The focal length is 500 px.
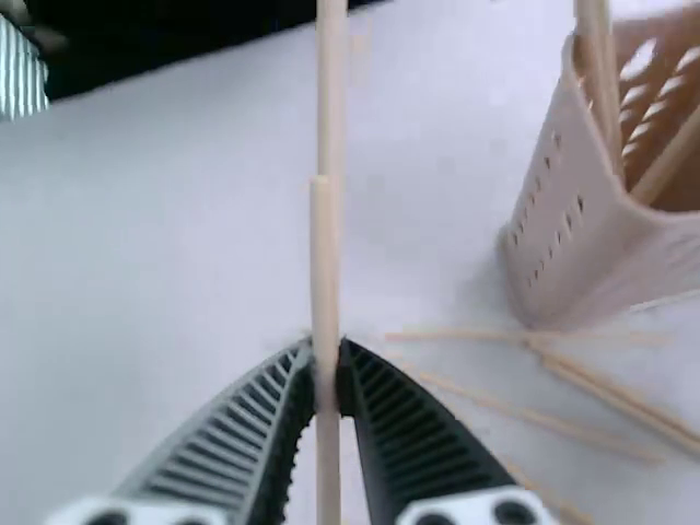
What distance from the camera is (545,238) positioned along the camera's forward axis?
227mm

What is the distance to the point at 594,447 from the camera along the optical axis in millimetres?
254

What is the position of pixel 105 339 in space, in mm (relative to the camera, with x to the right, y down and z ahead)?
(-140, 50, 300)

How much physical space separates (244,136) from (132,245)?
3.85 inches

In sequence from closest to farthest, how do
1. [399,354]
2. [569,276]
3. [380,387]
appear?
[380,387] → [569,276] → [399,354]

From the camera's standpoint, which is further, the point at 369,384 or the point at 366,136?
the point at 366,136

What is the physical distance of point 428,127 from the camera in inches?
12.09

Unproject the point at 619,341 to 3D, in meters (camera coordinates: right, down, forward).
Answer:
(0.149, 0.045, 0.264)

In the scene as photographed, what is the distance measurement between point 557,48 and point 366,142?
0.455 feet

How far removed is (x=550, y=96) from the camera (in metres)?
0.308

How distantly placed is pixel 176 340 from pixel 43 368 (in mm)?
85

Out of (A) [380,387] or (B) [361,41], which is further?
(B) [361,41]

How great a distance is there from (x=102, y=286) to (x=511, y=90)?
28.0 cm

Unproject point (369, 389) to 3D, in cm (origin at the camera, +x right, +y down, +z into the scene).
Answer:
(0.7, 3.1, 11.6)

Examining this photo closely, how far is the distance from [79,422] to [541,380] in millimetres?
262

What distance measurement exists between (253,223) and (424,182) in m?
0.107

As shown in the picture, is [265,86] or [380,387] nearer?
[380,387]

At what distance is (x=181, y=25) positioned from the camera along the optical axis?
0.385m

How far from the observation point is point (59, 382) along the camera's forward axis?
0.978 feet

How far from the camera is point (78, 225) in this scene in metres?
0.317

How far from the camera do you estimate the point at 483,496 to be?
0.079 metres

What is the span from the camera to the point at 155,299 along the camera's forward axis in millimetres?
302

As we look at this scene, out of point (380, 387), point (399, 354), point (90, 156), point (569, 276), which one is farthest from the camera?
point (90, 156)
